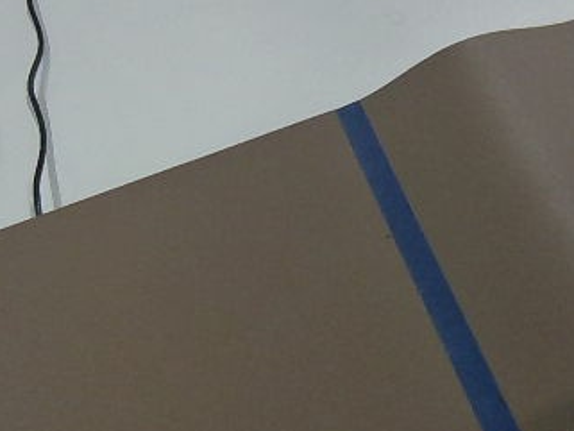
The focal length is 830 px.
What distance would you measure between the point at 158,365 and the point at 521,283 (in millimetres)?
126

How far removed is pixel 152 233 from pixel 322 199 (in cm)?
6.6

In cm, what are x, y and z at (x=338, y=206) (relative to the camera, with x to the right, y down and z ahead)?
(1.9, -0.3, 30.9)

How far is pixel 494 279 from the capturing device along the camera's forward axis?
0.921 feet

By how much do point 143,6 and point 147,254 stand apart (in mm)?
283

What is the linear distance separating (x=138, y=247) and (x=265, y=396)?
0.264 ft

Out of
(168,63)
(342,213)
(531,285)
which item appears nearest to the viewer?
(531,285)

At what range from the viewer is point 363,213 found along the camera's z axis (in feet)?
0.999

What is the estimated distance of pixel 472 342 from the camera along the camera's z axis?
270mm

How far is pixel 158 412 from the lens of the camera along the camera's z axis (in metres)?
0.277

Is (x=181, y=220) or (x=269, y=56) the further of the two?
(x=269, y=56)

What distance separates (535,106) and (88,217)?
176 millimetres

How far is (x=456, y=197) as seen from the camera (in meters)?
0.301

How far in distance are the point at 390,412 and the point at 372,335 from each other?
0.028m

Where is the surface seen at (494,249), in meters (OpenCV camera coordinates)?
(0.071, 0.012, 0.287)

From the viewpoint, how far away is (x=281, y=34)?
512 mm

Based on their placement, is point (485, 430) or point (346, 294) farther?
point (346, 294)

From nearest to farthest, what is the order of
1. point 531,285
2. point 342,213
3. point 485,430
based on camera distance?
point 485,430
point 531,285
point 342,213

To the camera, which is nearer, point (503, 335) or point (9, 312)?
point (503, 335)

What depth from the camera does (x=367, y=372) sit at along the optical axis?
27.1 centimetres

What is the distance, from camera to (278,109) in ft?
1.574

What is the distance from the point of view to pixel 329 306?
0.287 metres

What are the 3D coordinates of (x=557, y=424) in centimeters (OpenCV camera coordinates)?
(8.1, 6.3, 25.1)
